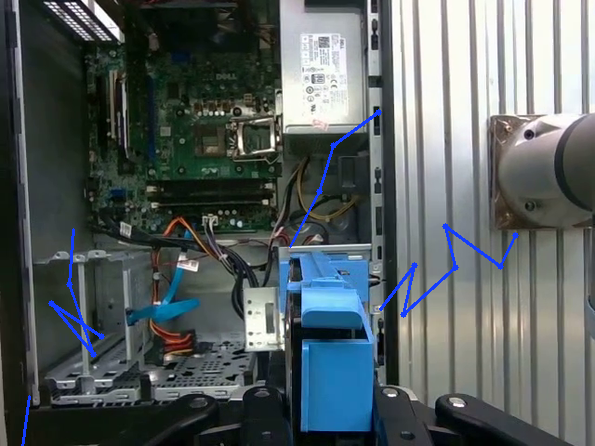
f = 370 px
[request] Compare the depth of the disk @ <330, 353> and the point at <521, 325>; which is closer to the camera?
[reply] disk @ <330, 353>
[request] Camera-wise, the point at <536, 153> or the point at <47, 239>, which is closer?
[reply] point at <47, 239>
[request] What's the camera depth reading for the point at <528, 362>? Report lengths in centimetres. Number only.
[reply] 52.6
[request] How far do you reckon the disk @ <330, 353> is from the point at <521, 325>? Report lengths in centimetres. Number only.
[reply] 53.5
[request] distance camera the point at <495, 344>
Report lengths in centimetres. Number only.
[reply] 52.5
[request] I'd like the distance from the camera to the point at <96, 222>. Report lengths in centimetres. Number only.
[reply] 44.7
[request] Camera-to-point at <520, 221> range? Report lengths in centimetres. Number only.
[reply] 50.5
